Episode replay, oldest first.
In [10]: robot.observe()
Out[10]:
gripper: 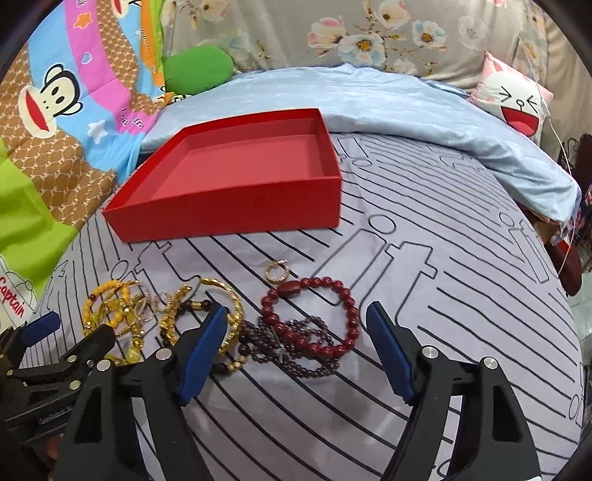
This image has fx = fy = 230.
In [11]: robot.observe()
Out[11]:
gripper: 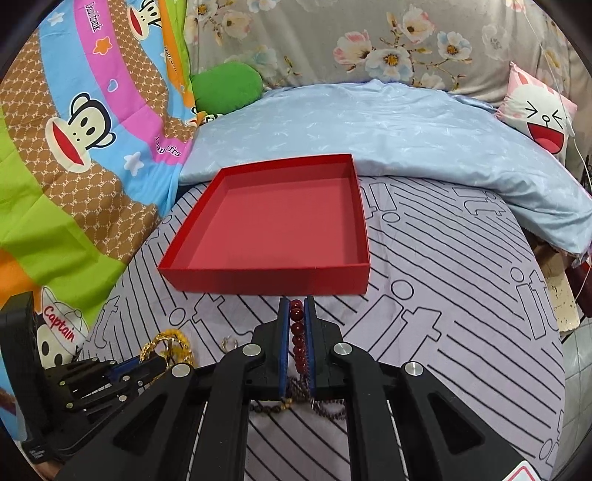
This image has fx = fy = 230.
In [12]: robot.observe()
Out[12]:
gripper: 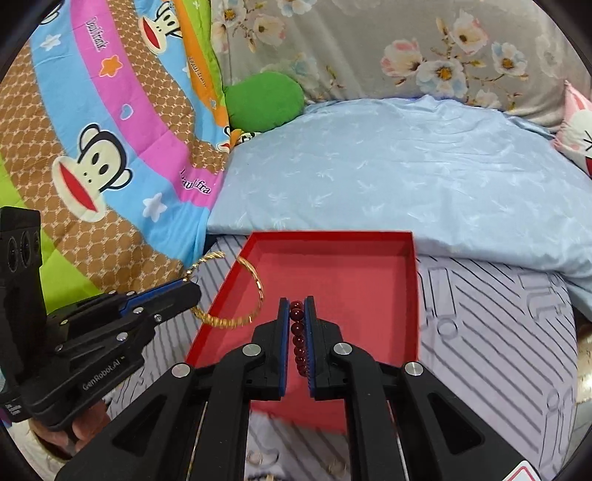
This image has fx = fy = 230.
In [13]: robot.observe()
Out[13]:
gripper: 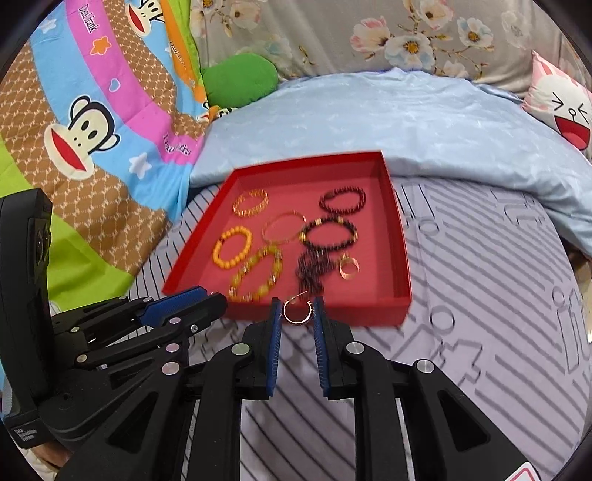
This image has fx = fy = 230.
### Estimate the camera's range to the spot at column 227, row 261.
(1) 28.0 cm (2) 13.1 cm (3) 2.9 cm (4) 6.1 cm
(1) 28.0 cm

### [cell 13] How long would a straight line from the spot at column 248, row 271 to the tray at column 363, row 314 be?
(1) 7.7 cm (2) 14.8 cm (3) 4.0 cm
(2) 14.8 cm

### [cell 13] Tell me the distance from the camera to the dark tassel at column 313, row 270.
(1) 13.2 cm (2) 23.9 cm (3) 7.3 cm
(2) 23.9 cm

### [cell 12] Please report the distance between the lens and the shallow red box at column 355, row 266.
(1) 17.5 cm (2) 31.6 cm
(2) 31.6 cm

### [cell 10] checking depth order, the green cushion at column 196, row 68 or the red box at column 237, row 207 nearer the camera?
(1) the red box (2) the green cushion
(1) the red box

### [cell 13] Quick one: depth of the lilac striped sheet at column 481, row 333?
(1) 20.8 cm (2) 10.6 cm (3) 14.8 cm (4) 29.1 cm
(3) 14.8 cm

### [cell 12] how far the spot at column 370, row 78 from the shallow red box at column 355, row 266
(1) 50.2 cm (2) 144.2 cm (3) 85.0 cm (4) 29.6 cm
(3) 85.0 cm

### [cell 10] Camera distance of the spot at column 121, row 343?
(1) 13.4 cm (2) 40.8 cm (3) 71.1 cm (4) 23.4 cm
(1) 13.4 cm

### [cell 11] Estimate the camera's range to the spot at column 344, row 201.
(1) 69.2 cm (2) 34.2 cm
(2) 34.2 cm

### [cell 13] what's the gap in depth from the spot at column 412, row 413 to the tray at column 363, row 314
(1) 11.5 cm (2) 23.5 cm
(1) 11.5 cm

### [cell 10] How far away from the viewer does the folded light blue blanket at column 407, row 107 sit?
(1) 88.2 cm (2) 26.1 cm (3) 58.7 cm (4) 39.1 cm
(4) 39.1 cm

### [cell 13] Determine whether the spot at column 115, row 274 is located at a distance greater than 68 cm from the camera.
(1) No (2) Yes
(1) No

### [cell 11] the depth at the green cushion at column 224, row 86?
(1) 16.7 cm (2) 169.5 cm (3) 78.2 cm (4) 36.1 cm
(3) 78.2 cm

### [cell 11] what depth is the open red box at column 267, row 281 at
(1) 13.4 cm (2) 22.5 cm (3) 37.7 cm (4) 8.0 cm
(2) 22.5 cm

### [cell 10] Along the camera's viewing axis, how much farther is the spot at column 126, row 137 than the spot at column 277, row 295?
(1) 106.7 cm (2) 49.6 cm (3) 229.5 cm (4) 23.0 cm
(4) 23.0 cm

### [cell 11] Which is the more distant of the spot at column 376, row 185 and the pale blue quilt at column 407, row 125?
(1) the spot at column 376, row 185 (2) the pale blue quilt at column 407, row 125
(2) the pale blue quilt at column 407, row 125

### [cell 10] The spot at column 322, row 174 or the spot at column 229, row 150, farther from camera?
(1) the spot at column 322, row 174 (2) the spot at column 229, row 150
(2) the spot at column 229, row 150

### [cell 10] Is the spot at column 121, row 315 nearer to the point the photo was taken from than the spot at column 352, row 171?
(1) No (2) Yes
(2) Yes

